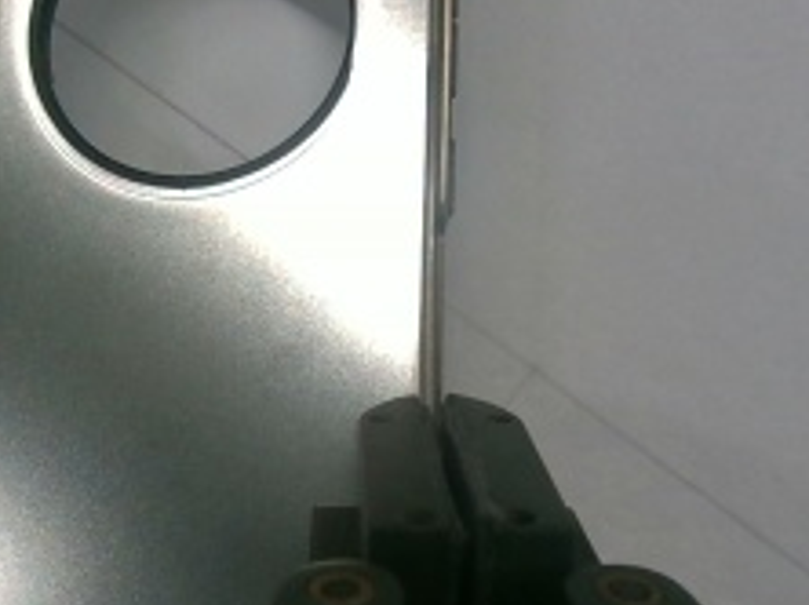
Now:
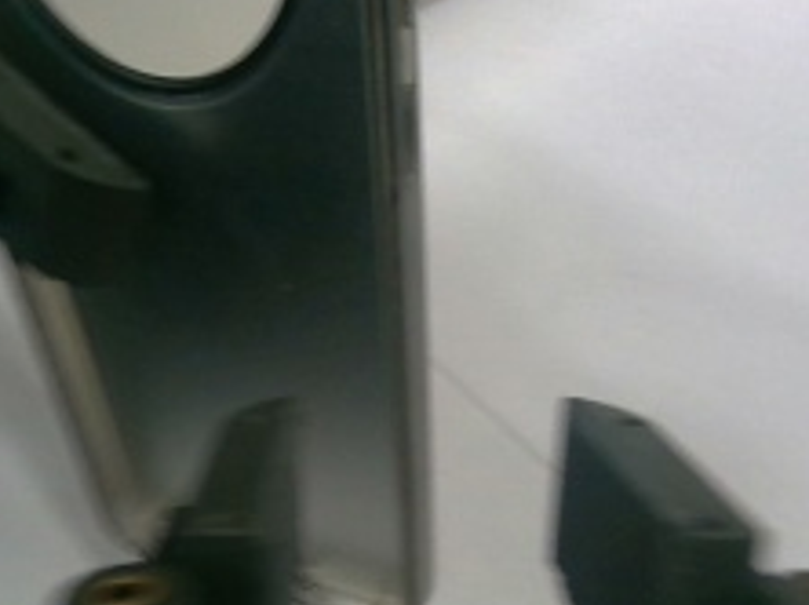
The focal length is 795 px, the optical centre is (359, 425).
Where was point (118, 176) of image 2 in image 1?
moved
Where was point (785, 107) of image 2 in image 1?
out of view
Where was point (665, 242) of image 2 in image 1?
out of view
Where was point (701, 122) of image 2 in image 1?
out of view
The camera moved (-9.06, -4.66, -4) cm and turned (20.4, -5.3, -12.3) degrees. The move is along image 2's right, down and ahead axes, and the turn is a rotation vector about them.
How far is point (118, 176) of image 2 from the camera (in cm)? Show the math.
Same point in image 1: it moved, so can't triangulate
Estimated depth ≈ 12.1 cm
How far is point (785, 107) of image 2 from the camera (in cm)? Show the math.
Same point in image 1: out of view, so can't triangulate
Estimated depth ≈ 27.7 cm
